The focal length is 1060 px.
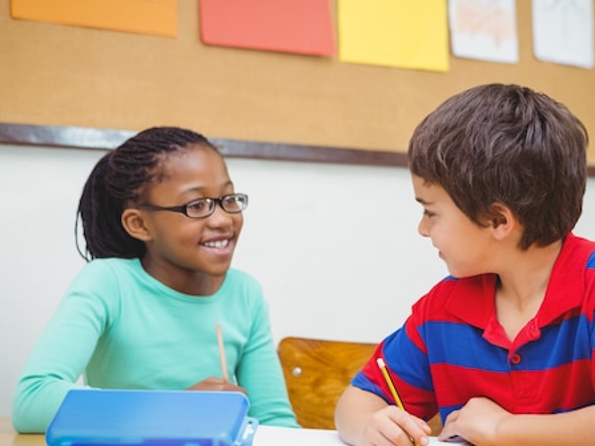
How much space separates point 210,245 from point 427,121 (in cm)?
55

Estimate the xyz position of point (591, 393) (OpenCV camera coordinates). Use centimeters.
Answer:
(34, 20, 122)

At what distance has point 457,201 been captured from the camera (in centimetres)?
127

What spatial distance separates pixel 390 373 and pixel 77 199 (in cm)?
85

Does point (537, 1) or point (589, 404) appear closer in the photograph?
point (589, 404)

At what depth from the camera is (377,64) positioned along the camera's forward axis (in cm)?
242

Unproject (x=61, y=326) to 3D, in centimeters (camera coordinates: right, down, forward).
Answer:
(-34, 15, 156)

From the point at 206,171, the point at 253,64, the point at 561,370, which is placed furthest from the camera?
the point at 253,64

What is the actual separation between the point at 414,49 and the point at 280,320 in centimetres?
71

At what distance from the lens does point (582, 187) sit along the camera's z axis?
4.21 ft

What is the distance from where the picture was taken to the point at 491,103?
127 cm

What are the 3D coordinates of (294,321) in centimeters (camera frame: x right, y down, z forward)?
(-1, 21, 230)

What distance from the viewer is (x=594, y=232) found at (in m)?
2.78

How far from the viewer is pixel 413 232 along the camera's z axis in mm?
2507

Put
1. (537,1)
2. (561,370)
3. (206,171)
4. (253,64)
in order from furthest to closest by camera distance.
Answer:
(537,1) → (253,64) → (206,171) → (561,370)

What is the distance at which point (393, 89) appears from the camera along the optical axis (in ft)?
8.03

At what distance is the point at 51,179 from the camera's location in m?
1.99

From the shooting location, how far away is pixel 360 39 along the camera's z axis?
2.38 meters

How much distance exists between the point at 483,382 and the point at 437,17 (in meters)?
1.40

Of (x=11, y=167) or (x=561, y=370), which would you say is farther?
(x=11, y=167)

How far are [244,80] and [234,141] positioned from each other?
0.13 m

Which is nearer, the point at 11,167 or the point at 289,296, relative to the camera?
the point at 11,167

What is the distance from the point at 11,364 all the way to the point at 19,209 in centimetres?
28
